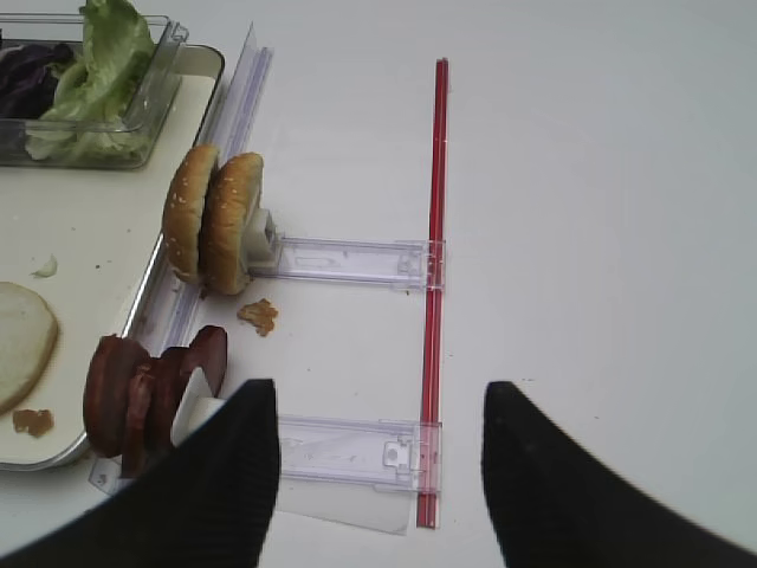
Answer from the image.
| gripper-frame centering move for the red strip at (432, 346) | Right by 3.4 cm, down by 10.8 cm |
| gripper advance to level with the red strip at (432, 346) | 22.2 cm |
